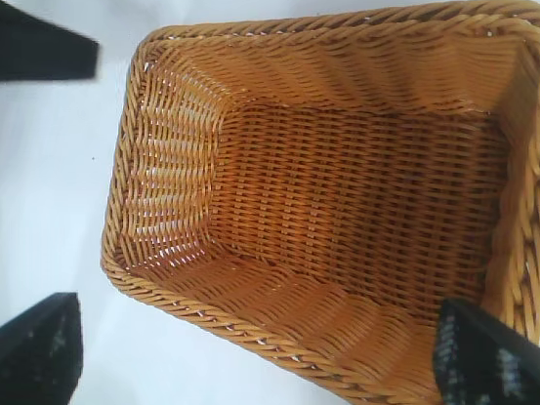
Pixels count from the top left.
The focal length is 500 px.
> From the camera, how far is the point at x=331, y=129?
13.3 inches.
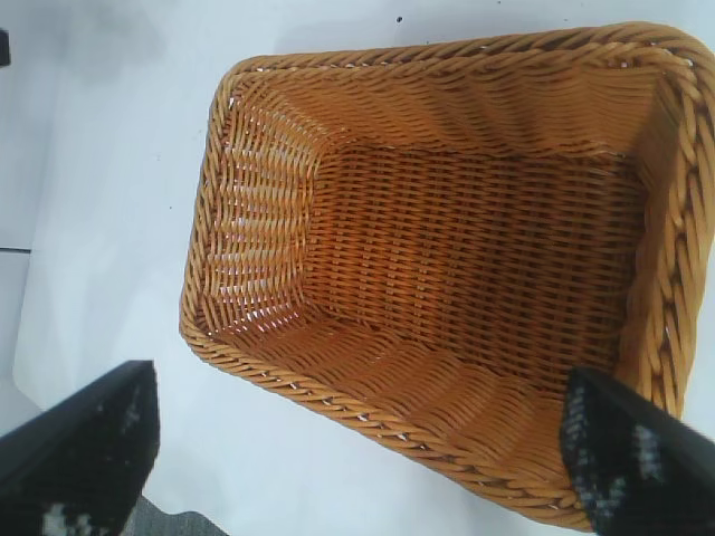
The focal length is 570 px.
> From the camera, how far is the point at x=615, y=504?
3.9 inches.
